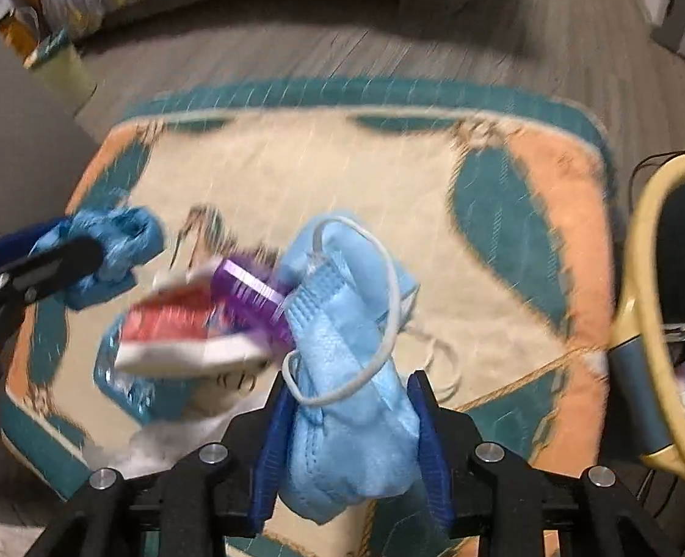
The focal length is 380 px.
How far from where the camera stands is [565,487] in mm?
65

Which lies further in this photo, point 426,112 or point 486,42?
point 486,42

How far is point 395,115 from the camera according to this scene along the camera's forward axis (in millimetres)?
270

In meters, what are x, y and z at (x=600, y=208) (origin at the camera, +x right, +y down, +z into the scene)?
(0.174, -0.049, 0.208)

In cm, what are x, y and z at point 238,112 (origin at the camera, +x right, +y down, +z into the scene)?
(-9.7, -15.5, 31.6)

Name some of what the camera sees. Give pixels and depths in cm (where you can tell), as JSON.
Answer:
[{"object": "blue face mask", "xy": [351, 382]}, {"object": "trash bin", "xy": [644, 358], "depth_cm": 14.8}]

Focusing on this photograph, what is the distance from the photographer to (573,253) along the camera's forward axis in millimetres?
198

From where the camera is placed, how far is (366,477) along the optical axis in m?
0.10

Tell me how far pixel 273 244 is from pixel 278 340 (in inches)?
2.87

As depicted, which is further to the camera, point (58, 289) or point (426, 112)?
point (426, 112)

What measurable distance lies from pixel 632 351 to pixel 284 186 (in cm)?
25.8

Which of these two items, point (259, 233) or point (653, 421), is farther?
point (259, 233)

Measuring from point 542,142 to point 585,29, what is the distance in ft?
2.65

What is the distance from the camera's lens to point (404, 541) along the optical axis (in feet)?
0.52

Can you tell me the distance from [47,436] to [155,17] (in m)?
1.59

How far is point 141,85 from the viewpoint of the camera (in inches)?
34.81

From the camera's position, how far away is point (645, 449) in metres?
0.14

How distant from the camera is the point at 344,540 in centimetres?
16.6
